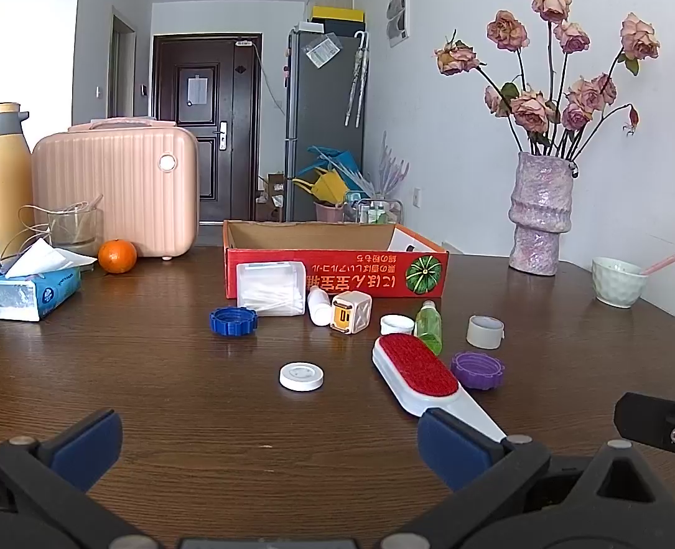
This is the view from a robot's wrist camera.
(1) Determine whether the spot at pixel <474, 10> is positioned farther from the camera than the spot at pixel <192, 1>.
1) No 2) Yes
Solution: 1
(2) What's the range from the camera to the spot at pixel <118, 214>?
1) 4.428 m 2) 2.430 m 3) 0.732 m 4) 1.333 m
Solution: 3
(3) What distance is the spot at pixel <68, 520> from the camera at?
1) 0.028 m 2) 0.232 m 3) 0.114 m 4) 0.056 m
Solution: 4
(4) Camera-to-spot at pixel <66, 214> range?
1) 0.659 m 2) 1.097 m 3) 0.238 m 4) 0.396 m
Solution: 1
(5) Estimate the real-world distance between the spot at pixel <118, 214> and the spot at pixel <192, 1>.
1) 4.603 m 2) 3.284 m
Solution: 1
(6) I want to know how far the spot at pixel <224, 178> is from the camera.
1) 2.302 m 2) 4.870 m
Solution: 2
